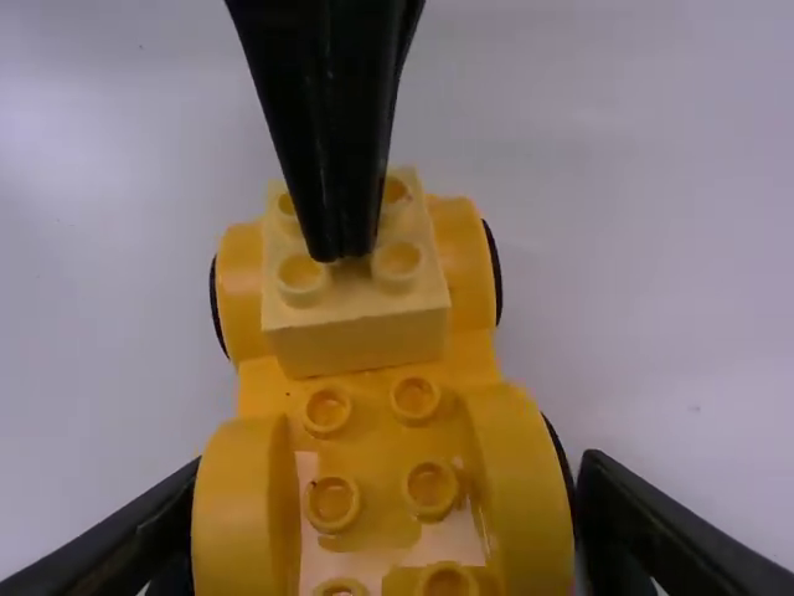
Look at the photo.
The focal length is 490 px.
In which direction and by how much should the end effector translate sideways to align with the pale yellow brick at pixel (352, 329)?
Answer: left 0.9 cm
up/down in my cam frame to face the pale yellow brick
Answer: up
